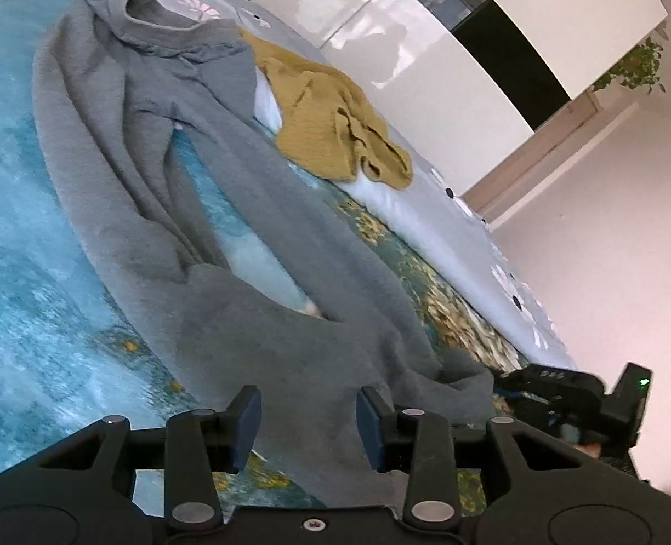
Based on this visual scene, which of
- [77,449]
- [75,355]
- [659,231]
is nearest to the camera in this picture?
[77,449]

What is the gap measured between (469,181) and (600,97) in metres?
2.274

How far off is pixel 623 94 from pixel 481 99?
230.7cm

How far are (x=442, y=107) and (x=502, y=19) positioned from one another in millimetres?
559

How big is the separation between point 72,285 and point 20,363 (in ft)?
0.196

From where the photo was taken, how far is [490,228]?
11.651ft

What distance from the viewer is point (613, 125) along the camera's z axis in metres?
2.882

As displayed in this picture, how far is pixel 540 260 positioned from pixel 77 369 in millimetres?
3247

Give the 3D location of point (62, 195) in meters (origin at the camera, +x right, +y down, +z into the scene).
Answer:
(-0.162, -0.049, 0.204)

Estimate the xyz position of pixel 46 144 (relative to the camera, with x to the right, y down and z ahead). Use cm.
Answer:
(-19.0, -8.9, 21.3)

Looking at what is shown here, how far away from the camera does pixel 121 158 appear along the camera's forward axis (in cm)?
25.9

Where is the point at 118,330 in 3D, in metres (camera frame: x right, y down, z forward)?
(-0.118, 0.030, 0.200)

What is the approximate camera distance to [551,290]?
2703 millimetres

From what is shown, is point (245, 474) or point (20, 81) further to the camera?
point (20, 81)

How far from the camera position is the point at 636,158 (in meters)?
2.556

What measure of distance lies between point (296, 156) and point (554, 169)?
3407 millimetres

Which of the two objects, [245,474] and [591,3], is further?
[591,3]

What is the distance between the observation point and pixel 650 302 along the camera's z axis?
6.695 feet

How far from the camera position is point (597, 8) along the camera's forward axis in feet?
4.723

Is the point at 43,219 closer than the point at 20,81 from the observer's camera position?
Yes

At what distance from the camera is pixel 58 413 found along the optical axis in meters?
0.145

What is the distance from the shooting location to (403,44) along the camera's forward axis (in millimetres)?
1658

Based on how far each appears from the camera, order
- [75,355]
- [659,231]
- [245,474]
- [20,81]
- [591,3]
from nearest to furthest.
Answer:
[75,355]
[245,474]
[20,81]
[591,3]
[659,231]
